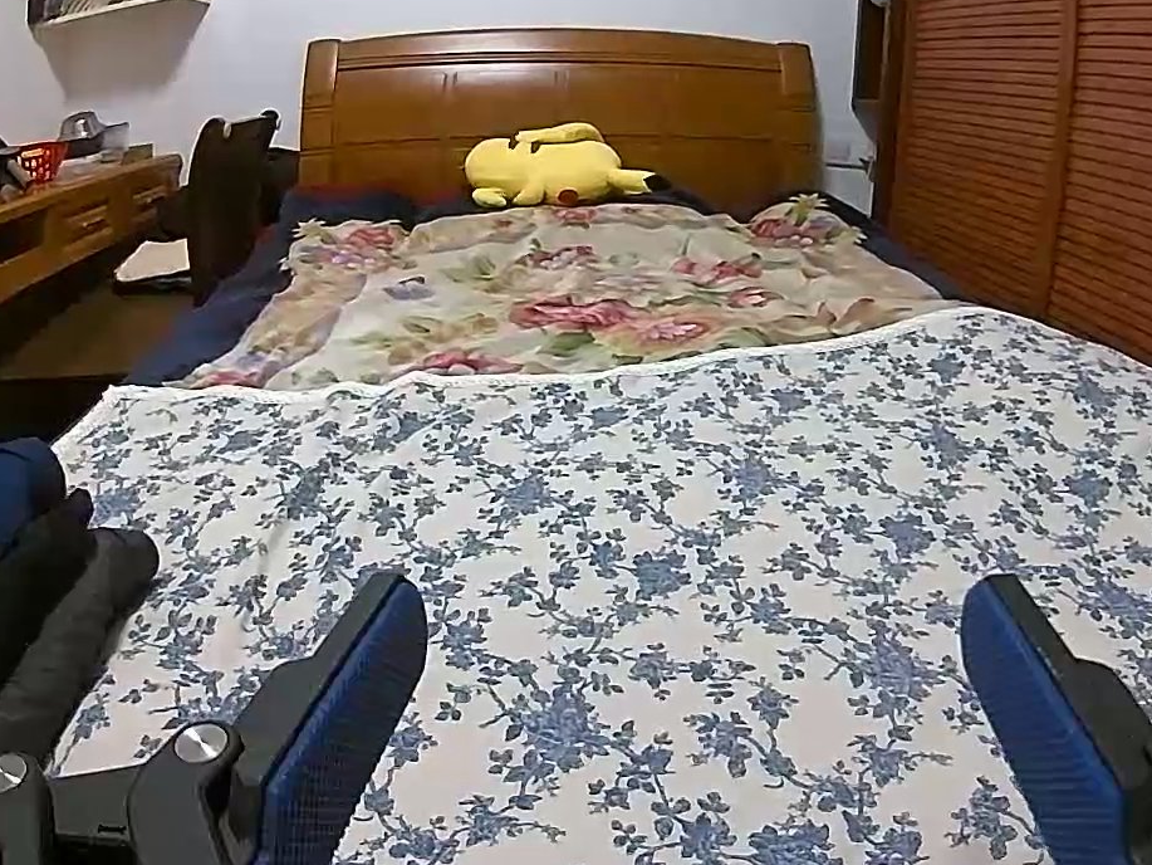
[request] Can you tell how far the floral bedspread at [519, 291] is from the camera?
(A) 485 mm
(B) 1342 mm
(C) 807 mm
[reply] (B)
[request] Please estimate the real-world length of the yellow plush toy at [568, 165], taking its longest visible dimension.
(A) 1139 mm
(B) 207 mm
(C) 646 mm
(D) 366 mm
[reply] (D)
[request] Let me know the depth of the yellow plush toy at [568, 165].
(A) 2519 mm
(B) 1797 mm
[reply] (B)
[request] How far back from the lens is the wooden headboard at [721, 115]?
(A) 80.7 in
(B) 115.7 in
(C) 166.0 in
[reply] (A)
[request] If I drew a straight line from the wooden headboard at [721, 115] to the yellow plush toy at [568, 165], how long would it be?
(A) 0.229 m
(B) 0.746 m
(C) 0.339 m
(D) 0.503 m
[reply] (D)
